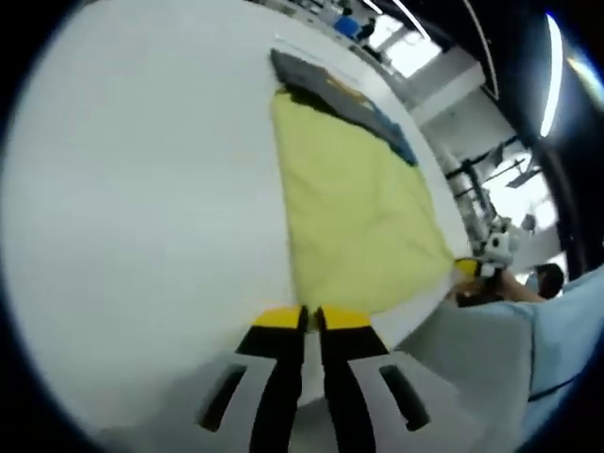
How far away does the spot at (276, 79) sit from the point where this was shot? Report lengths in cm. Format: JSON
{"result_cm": 21.8}

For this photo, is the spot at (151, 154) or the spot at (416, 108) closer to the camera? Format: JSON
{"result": "spot at (151, 154)"}

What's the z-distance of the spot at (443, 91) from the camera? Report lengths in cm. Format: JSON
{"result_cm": 279.0}

